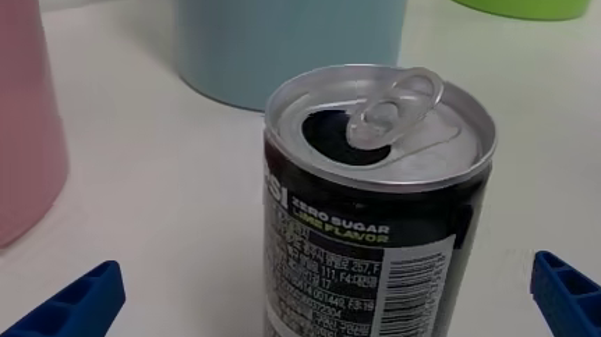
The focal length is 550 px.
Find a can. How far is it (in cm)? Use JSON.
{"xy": [373, 209], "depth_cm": 10.6}
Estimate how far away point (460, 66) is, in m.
0.41
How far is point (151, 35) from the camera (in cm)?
41.9
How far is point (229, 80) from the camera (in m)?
0.33
